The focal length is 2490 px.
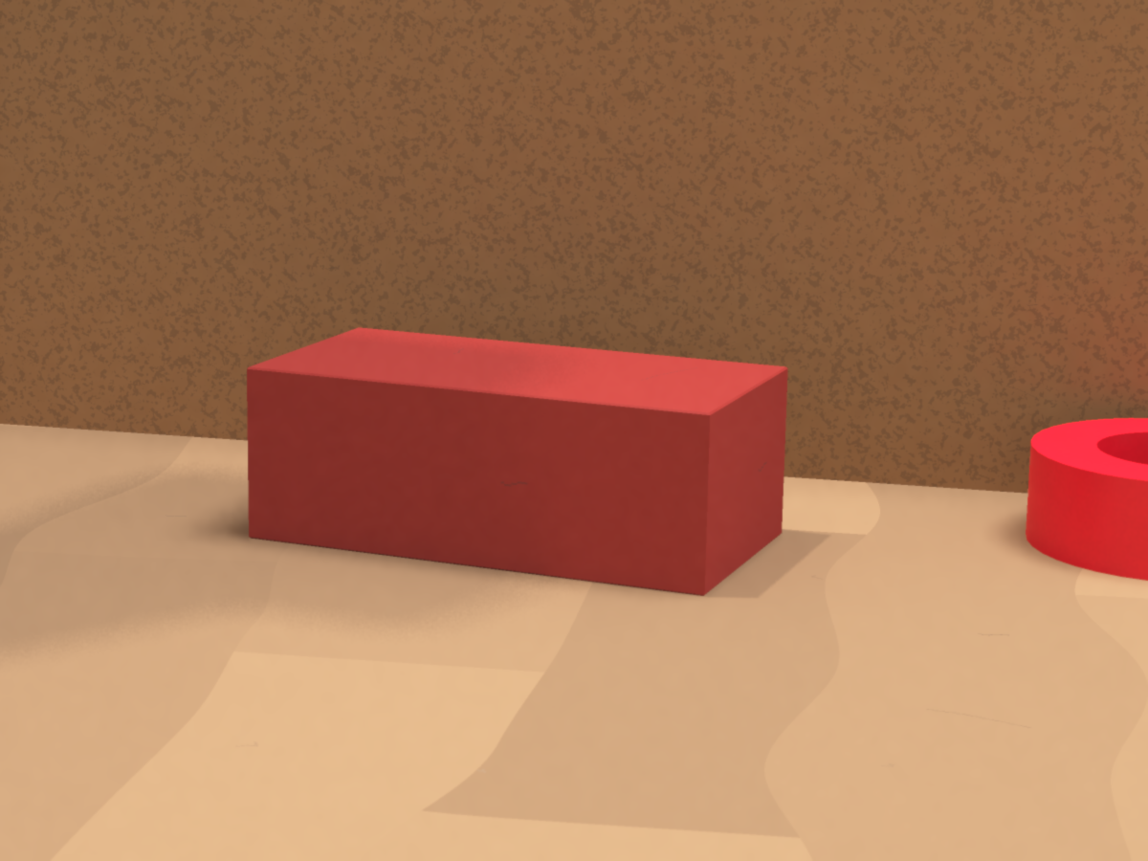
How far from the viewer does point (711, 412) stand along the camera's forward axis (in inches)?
17.39

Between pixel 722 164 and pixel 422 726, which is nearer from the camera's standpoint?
pixel 422 726

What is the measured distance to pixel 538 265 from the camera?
1.771 feet

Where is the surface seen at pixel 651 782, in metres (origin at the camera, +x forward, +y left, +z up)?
(0.357, -0.011, -0.050)

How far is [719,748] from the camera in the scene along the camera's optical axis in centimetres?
37.1

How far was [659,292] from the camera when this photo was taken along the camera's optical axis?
1.756 feet

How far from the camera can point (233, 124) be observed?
0.548 metres

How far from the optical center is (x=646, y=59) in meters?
0.525

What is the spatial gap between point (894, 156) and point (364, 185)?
0.380 ft

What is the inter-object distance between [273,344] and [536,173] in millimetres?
73

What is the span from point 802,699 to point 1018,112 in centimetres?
16.9

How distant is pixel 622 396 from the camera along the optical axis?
0.453 m

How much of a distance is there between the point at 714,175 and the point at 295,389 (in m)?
0.110

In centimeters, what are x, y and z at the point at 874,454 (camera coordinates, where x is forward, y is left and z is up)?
(53.3, -6.4, -0.5)

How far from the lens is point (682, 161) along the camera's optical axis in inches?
20.80

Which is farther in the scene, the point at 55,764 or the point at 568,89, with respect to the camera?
the point at 568,89

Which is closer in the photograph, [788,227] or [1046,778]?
[1046,778]
